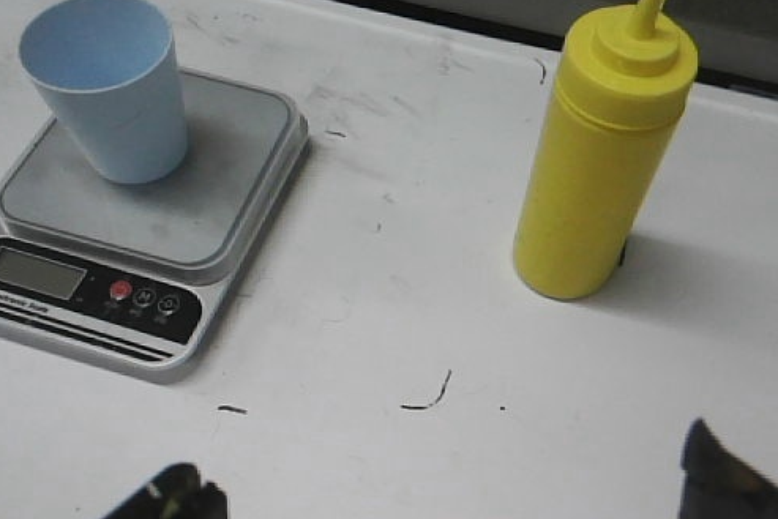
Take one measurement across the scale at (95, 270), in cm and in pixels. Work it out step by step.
Real size ≈ 14.9 cm
Opposite edges: (24, 153), (242, 272)
Apparent size = √((242 - 24)² + (272 - 153)²) = 248 px
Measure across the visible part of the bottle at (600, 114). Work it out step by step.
Real size ≈ 5.7 cm
Opposite edges: (549, 101), (671, 133)
Apparent size = √((671 - 549)² + (133 - 101)²) = 126 px
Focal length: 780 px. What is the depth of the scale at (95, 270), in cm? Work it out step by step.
Depth = focal length × real size / apparent size = 780 × 14.9 / 248 = 46.9 cm
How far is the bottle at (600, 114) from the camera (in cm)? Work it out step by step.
Depth = focal length × real size / apparent size = 780 × 5.7 / 126 = 35.3 cm
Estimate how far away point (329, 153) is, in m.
0.53
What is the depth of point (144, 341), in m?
0.42
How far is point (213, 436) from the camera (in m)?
0.41
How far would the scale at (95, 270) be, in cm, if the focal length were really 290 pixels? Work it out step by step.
Depth = focal length × real size / apparent size = 290 × 14.9 / 248 = 17.4 cm
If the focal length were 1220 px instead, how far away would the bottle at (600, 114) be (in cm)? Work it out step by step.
Depth = focal length × real size / apparent size = 1220 × 5.7 / 126 = 55.2 cm
